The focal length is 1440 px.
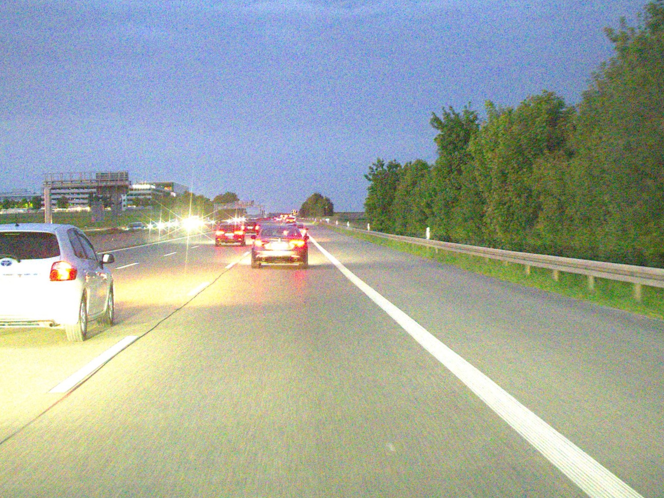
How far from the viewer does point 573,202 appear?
159 ft

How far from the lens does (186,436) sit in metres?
10.3

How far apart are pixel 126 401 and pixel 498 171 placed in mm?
54230

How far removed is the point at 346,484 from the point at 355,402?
12.8 feet

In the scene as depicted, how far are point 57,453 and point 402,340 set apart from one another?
9840 mm

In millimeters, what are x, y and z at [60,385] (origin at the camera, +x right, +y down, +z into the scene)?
(-2539, 1271, 13420)

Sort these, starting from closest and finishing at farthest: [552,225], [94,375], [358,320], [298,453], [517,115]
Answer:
[298,453]
[94,375]
[358,320]
[552,225]
[517,115]

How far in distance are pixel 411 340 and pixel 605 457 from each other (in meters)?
9.34

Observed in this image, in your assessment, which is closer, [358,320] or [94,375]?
[94,375]

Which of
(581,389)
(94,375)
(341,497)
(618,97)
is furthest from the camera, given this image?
(618,97)

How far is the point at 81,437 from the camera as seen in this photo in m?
10.2

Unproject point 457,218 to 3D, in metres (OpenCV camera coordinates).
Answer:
(6.91, -1.69, 79.47)

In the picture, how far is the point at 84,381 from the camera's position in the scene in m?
13.8

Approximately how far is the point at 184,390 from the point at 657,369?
5.13 metres

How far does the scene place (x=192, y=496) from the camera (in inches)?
317

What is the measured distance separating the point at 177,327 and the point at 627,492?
12998mm

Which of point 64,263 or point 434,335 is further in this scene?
point 434,335

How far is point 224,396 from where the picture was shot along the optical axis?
41.8 ft

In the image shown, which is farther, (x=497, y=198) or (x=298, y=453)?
(x=497, y=198)

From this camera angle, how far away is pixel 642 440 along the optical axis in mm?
10220

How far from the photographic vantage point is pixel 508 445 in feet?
32.9

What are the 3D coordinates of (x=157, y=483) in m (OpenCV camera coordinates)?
(-1.04, 1.38, 8.51)

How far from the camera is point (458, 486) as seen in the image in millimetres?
8465
